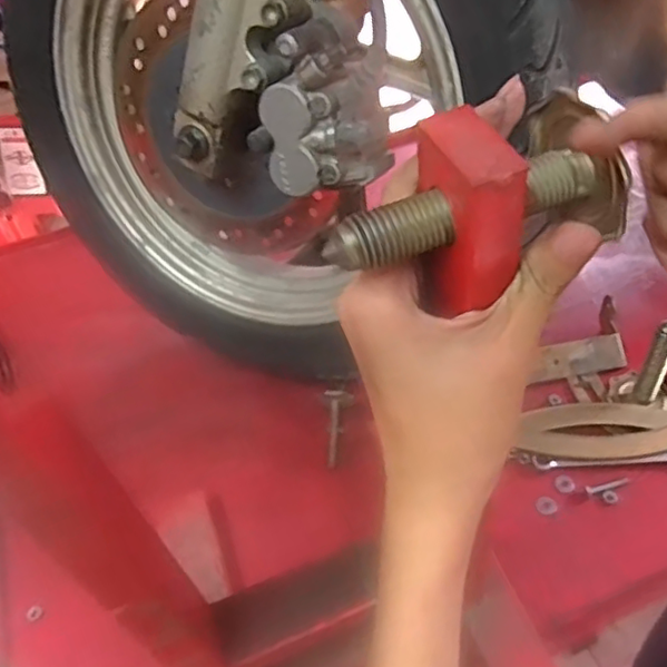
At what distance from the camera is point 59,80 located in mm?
550

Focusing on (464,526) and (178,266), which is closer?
(464,526)

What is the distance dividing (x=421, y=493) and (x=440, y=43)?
0.29 metres

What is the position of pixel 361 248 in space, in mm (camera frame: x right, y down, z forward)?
(9, -26, 213)

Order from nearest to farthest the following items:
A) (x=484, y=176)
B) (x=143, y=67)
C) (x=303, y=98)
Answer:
(x=484, y=176) → (x=303, y=98) → (x=143, y=67)

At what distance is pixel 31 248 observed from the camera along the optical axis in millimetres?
770

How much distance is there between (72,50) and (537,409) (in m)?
0.47

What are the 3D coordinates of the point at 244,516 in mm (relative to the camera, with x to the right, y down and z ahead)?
(-66, 138, 535)

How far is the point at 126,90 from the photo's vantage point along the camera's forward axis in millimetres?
507

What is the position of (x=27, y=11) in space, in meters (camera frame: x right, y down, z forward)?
(-0.230, -0.244, 0.539)

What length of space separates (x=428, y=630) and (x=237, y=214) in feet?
1.12

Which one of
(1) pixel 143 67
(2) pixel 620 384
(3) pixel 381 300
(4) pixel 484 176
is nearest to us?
(4) pixel 484 176

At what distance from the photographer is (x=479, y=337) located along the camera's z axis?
0.761 ft

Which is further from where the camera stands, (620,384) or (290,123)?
(620,384)

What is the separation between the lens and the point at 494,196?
198 mm

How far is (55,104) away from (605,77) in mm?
454

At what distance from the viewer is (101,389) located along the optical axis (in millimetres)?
684

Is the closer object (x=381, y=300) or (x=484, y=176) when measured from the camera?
(x=484, y=176)

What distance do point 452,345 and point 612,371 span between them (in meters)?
0.41

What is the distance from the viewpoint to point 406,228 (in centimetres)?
21.5

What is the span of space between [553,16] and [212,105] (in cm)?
21.3

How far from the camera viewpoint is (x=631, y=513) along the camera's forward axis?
0.51 meters

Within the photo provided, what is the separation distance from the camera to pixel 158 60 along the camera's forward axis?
486mm
